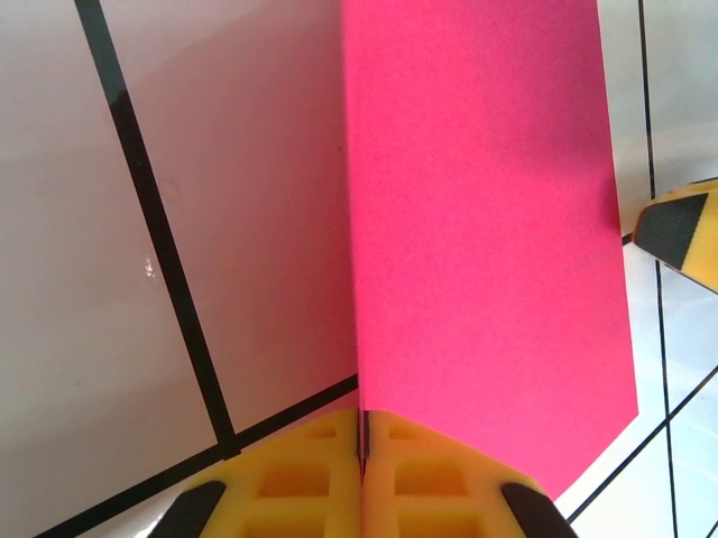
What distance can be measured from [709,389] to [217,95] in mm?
293

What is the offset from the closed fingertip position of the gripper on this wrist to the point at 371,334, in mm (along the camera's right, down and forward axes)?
(2, -18, 21)

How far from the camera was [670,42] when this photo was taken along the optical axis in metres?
0.193

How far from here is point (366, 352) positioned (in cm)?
11.4

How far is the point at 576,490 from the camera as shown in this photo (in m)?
0.178

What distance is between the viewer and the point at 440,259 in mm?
126

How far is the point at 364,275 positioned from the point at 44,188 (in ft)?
0.224

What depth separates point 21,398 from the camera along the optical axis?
0.076m

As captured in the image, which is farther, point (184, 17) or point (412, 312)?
point (412, 312)

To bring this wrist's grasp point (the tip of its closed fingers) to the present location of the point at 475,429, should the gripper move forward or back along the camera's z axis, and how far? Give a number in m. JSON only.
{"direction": "forward", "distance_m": 0.045}

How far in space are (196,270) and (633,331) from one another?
0.188m

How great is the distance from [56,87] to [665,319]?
247mm

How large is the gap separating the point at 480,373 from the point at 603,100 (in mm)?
115

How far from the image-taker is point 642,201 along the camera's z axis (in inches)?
7.45

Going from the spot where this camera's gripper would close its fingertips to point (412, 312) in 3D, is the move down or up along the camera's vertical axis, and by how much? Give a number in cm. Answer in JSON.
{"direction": "up", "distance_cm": 2.3}

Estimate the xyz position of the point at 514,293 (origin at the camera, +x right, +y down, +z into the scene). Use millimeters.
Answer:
(52, 7, 146)

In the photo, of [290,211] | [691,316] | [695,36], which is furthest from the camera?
[691,316]

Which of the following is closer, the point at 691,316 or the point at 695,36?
the point at 695,36

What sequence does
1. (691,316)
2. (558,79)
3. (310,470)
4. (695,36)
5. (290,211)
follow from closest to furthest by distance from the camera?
(310,470) < (290,211) < (558,79) < (695,36) < (691,316)

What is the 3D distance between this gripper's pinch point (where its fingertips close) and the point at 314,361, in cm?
2.2

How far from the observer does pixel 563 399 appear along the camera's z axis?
166 millimetres

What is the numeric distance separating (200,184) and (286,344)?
40 millimetres

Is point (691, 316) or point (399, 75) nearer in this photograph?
point (399, 75)

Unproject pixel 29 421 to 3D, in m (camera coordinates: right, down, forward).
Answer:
(-0.057, 0.026, 0.077)

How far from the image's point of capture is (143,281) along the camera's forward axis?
0.280 feet

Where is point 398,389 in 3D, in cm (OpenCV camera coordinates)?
(1.1, 3.2, 12.0)

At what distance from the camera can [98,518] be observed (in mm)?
84
